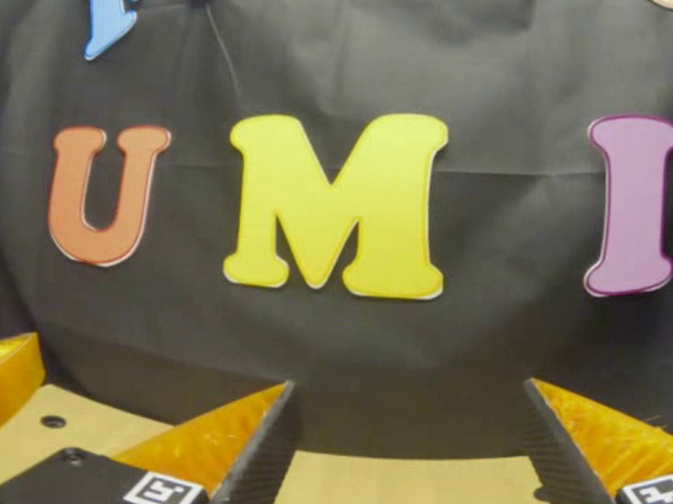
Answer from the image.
Do you think the spot at pixel column 409, row 496 or the spot at pixel column 140, row 10 is closer to the camera? the spot at pixel column 409, row 496
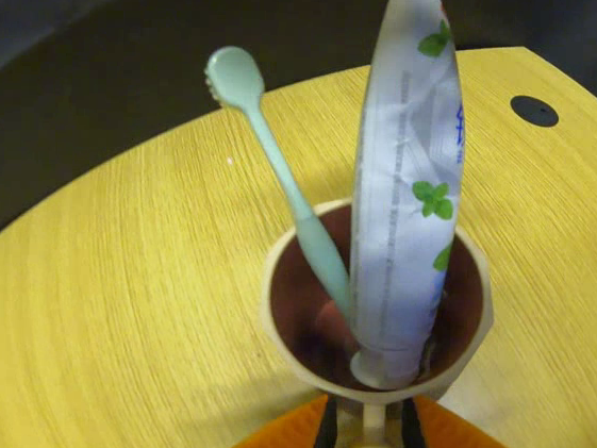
Do you think the spot at pixel column 593, row 365 or the spot at pixel column 578, row 176 is closer to the camera? the spot at pixel column 593, row 365
